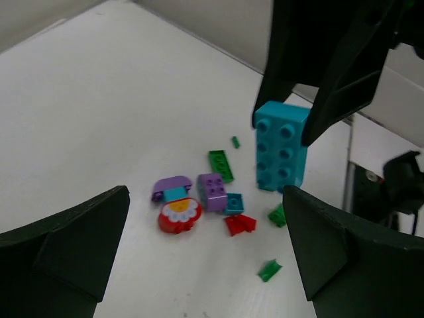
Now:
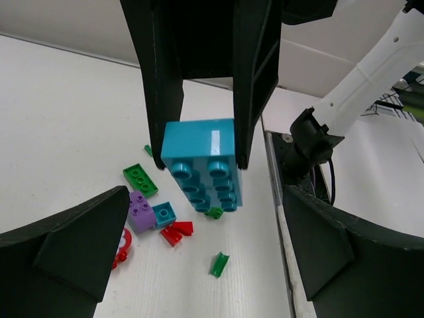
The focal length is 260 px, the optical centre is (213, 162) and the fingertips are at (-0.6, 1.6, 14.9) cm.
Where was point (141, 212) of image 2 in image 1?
[216, 193]
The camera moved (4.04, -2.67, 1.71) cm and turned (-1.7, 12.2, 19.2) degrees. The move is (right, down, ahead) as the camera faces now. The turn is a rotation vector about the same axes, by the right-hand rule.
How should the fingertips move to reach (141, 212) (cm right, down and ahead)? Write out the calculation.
In image 1: (216, 193)
Lens distortion: small
Corrected for the turn = (216, 193) rotated by (1.7, -12.2, -19.2) degrees = (170, 192)
Parallax in x = 170 - 141 = 29 px
Pixels from centre = 170 - 213 = -43 px
Depth = (focal length * move right - pixels from centre * move ahead) / parallax = (260 * 4.04 - (-43) * 1.71) / 29 = (1050.4 - (-73.53)) / 29 = 1123.93 / 29 = 38.8 cm
Right of the camera = (x - centre x) * depth / focal length = (141 - 213) * 38.8 / 260 = -10.7 cm
Down from the camera = (y - centre y) * depth / focal length = (212 - 162) * 38.8 / 260 = 7.5 cm
Offset = (right, down, depth) - fingertips = (-10.7, 7.5, 38.8) - (-0.6, 1.6, 14.9) = (-10.1, 5.9, 23.9) cm
Between the fingers? no
